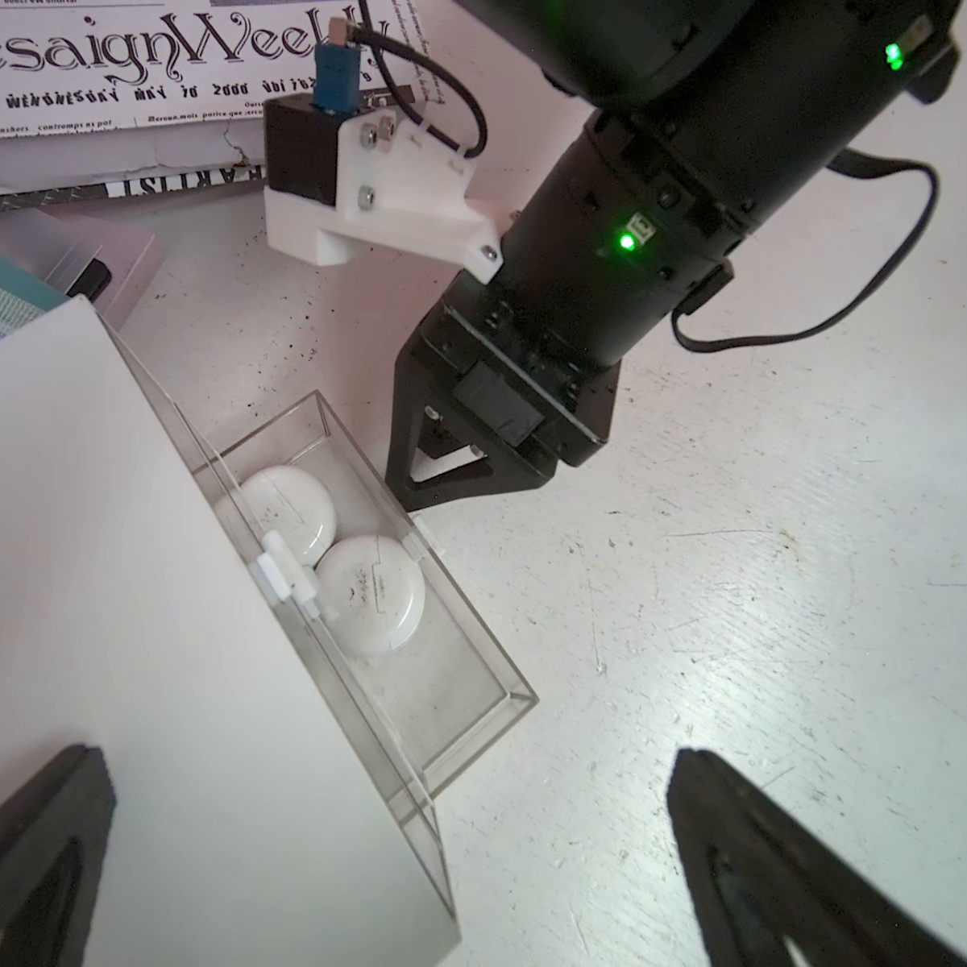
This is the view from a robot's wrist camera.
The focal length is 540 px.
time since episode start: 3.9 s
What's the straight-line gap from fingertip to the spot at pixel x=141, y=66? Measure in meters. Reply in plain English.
0.324 m from the fingertips.
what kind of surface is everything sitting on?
it's all on a pale, whitish surface with scuffs and scratches.
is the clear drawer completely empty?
no, there are round white objects inside it.
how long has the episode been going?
it's been going for 3.9 seconds.
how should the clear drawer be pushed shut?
push gently and evenly on its front so it slides in straight and the clear plastic doesn't crack.
